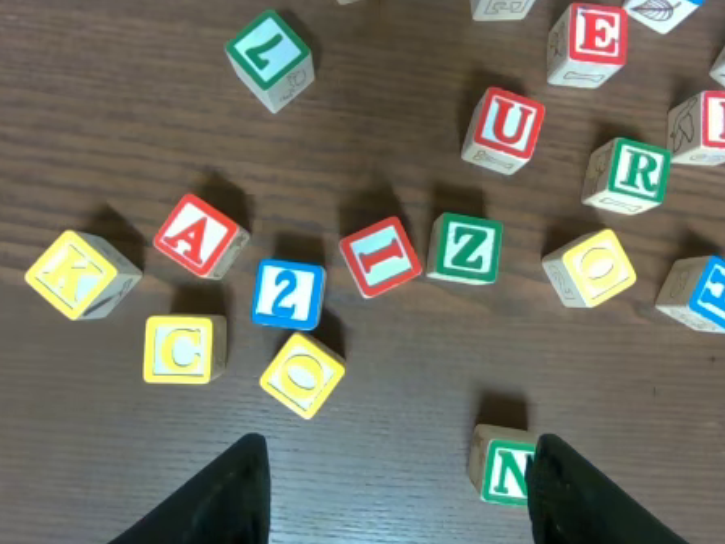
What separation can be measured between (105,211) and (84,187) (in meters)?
0.016

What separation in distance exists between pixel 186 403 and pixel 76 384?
2.16 inches

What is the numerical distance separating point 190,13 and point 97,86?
61 millimetres

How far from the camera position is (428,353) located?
0.901 ft

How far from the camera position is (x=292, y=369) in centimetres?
24.3

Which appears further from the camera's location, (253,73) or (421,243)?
(421,243)

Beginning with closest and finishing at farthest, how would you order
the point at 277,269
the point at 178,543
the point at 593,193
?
the point at 178,543 → the point at 277,269 → the point at 593,193

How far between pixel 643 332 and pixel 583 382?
0.143 feet

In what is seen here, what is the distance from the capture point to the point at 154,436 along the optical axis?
0.269 metres

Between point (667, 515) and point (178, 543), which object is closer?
point (178, 543)

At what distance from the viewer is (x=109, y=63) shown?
0.279 meters

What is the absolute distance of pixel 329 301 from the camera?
0.275m

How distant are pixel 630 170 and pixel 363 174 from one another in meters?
0.134

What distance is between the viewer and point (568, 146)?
282 mm

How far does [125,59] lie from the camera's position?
0.279 m

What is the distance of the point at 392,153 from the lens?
280mm

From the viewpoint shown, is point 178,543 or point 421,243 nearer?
point 178,543

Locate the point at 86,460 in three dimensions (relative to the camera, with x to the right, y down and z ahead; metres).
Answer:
(-0.137, 0.094, 0.268)

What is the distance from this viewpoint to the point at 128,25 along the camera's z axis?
0.920 feet

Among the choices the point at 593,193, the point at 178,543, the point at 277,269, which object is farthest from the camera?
the point at 593,193

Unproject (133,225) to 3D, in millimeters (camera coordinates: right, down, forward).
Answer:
(-116, -23, 275)

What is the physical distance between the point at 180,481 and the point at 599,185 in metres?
0.260

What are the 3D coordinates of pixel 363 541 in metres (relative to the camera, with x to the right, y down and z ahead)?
(0.001, 0.139, 0.269)
